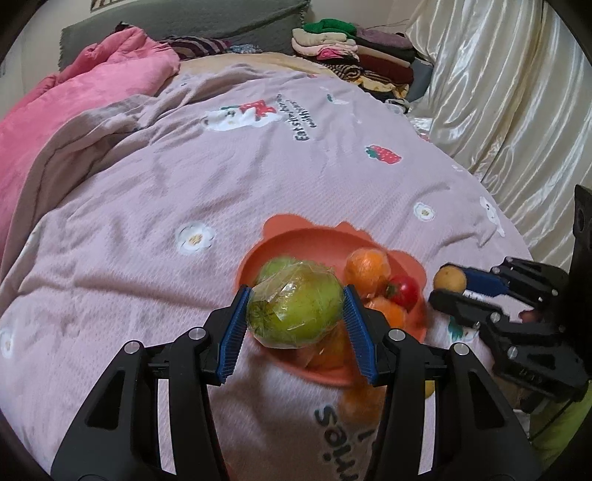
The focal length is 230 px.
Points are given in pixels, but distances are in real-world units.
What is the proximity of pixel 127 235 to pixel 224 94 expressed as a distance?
429mm

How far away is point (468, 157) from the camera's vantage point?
1067 millimetres

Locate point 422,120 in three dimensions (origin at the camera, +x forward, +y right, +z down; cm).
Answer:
(111.0, 78.1, -71.2)

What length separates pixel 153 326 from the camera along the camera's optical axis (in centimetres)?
13.6

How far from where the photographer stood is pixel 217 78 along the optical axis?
0.422 metres

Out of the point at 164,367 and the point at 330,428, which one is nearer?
the point at 164,367

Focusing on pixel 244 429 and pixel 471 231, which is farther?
pixel 471 231

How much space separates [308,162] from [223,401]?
10.77 inches

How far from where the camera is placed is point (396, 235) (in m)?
0.233

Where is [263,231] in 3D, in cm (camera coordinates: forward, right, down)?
(19.5, -2.8, -0.5)

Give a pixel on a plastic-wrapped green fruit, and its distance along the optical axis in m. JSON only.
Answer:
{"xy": [296, 313], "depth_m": 0.091}

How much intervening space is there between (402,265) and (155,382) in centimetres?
19.8

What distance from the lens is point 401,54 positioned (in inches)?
46.91

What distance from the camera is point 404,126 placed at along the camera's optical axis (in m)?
0.503

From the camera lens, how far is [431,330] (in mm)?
169

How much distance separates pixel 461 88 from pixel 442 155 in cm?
106.1

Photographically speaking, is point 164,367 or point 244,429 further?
point 244,429

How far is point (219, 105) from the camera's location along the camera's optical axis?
37.8cm

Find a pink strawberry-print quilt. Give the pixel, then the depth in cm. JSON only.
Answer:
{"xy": [148, 207], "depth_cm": 18.6}
